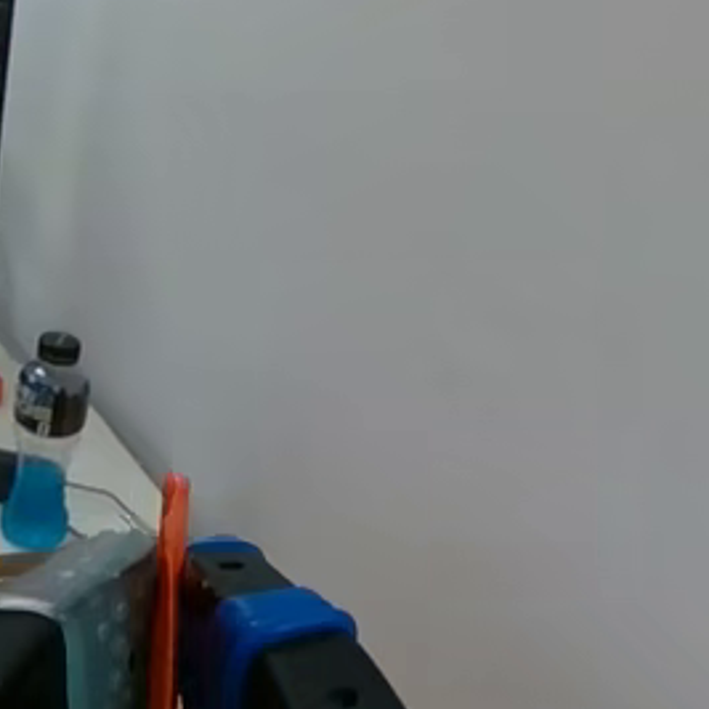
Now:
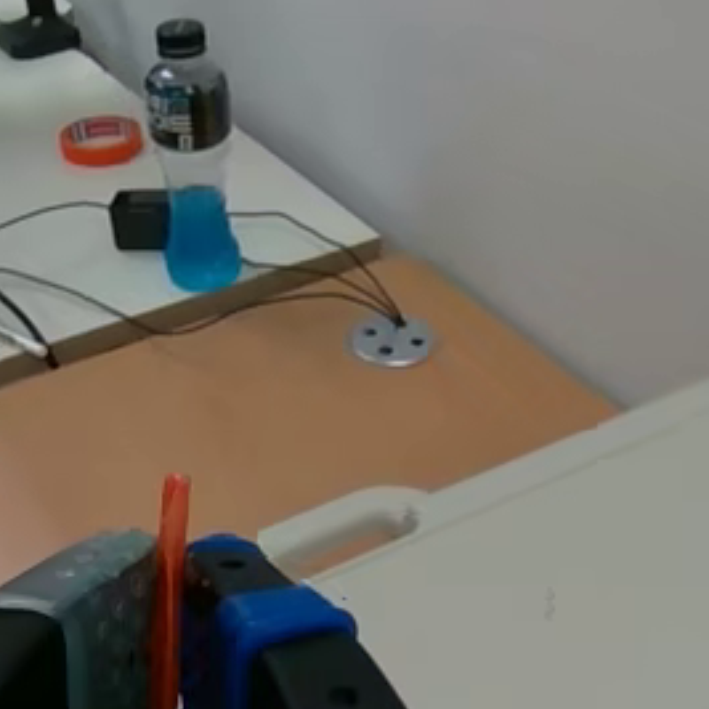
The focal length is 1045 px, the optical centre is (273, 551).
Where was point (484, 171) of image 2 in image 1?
[286, 509]
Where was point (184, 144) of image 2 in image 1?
[42, 430]
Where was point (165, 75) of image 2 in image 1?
[39, 373]
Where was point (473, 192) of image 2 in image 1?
[275, 522]
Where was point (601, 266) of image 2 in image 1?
[363, 611]
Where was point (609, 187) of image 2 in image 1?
[378, 553]
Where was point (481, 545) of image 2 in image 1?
out of view
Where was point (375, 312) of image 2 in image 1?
hidden
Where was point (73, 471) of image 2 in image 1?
out of view
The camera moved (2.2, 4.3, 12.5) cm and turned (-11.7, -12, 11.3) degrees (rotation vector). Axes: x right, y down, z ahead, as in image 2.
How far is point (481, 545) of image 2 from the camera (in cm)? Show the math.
Same point in image 1: out of view, so can't triangulate
Estimated depth ~ 41.4 cm
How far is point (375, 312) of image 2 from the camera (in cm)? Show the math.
Same point in image 1: hidden, so can't triangulate
Estimated depth ~ 91.8 cm
